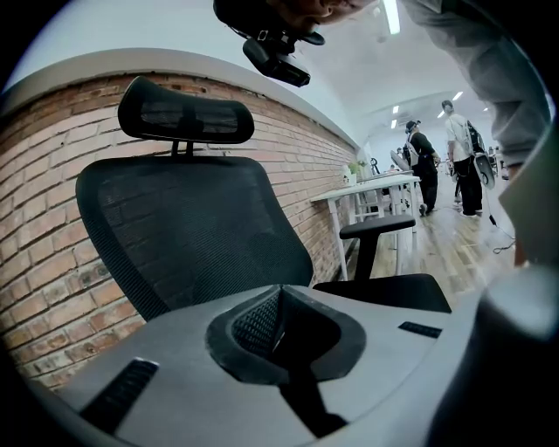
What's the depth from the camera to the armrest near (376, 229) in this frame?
15.2in

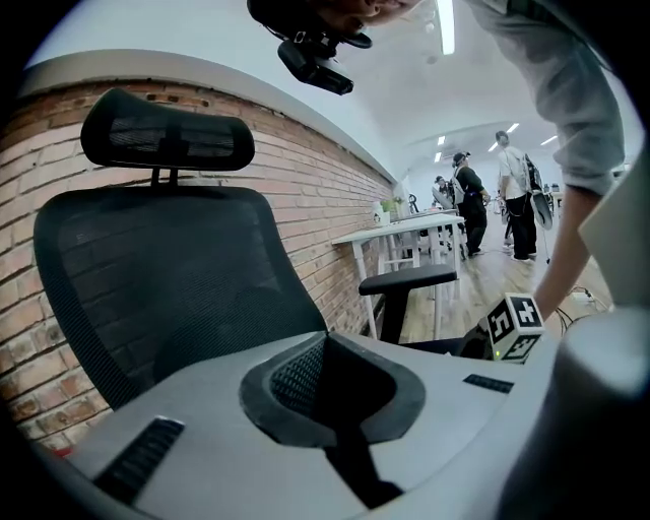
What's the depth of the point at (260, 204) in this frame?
17.6in

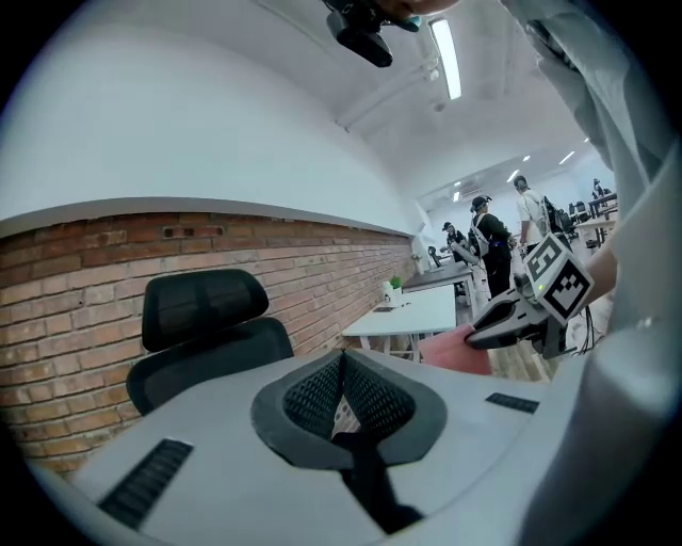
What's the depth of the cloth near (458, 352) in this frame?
7.9in

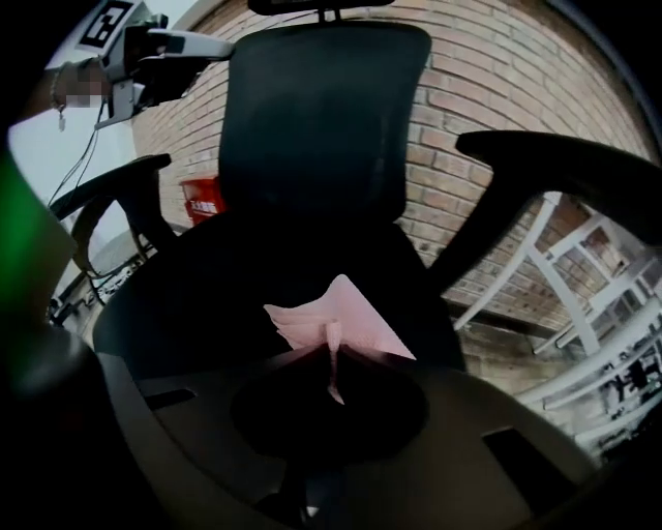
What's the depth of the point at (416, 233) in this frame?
21.9in

